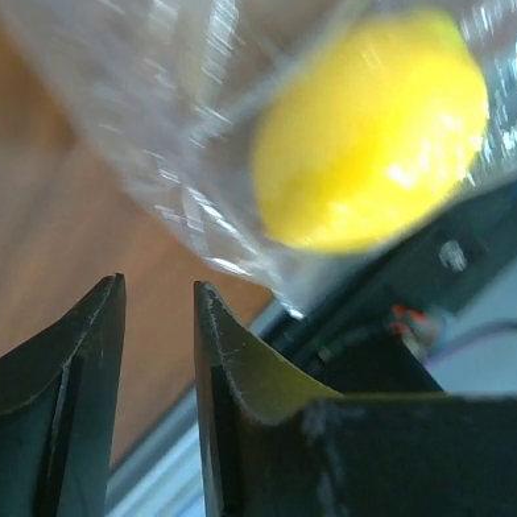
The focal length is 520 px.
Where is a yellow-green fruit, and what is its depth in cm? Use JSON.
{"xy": [369, 137], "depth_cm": 16.2}
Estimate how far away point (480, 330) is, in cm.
38.3
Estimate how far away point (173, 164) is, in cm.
19.7
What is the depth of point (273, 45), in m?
0.183
